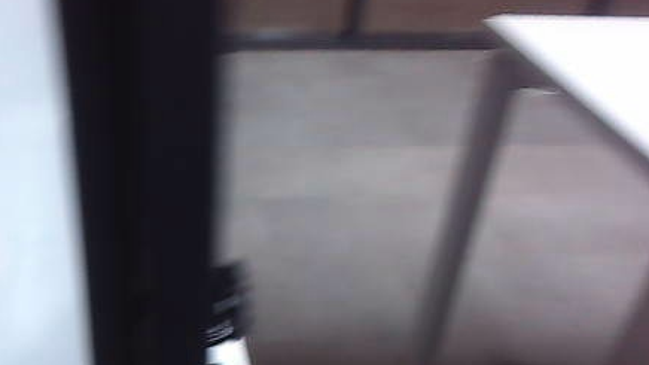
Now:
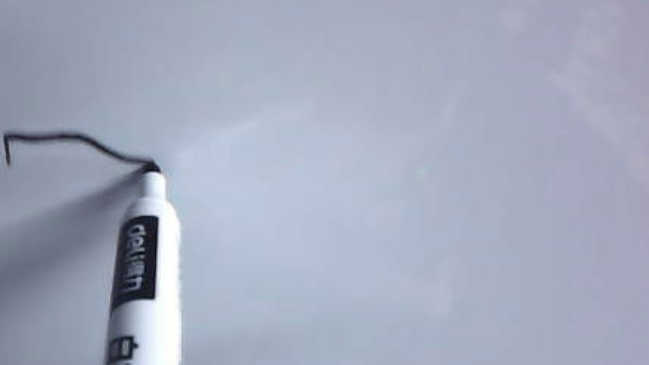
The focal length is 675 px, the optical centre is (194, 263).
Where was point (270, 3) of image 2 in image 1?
out of view
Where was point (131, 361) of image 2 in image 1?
moved
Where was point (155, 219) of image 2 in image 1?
out of view
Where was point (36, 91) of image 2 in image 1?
out of view
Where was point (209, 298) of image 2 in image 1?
out of view
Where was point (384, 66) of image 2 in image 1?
out of view
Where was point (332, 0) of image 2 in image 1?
out of view
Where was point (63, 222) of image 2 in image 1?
out of view
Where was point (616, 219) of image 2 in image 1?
out of view
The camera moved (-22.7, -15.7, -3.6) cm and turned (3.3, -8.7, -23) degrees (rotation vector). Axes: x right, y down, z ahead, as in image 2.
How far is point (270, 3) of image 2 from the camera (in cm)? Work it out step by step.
In image 1: out of view, so can't triangulate
Estimated depth ≈ 15.6 cm
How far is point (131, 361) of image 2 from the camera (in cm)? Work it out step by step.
In image 1: it moved, so can't triangulate
Estimated depth ≈ 12.5 cm
